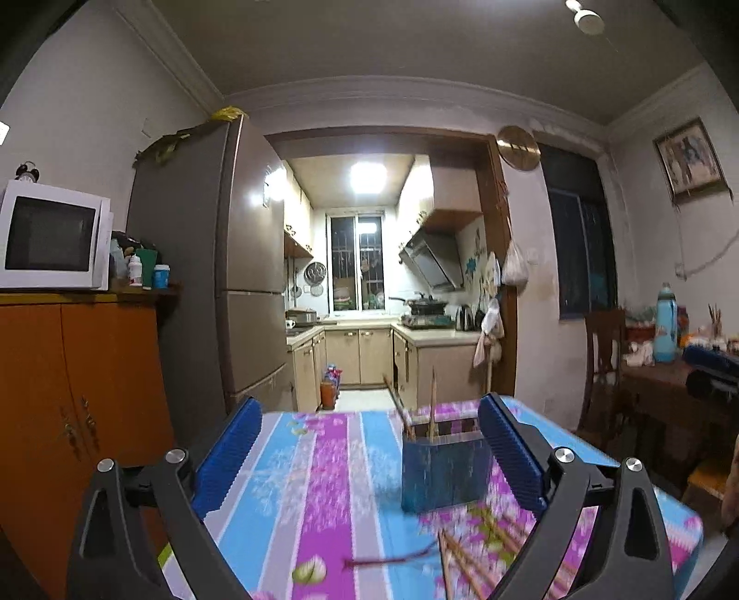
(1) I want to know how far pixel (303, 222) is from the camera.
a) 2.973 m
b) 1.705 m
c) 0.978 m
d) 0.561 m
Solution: a) 2.973 m
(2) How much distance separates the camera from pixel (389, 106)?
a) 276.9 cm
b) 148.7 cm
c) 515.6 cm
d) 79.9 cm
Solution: b) 148.7 cm
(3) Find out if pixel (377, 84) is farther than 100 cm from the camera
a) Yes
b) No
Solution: a) Yes
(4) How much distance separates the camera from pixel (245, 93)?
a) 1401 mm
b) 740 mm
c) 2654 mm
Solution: a) 1401 mm
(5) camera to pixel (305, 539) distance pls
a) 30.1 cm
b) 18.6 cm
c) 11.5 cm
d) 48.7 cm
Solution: a) 30.1 cm
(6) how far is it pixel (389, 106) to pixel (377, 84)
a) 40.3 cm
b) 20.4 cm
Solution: b) 20.4 cm
